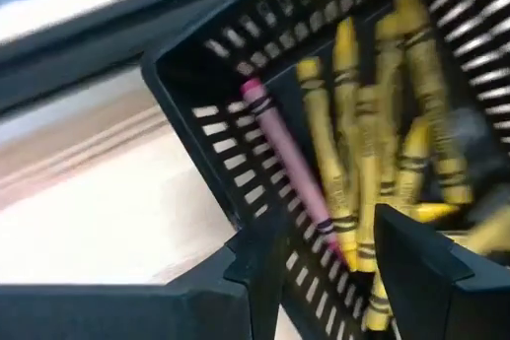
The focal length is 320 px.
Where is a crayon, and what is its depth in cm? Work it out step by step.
Position in the image: (255, 93)
Endpoints: (247, 81), (337, 241)
Apparent size = sqrt((337 - 247)^2 + (241 - 81)^2) = 184 px
Physical size: about 8.5 cm
Depth = focal length * physical size / apparent size = 320 * 8.5 / 184 = 14.8 cm
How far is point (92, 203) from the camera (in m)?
0.140
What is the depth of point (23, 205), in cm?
13.7
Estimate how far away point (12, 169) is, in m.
0.136
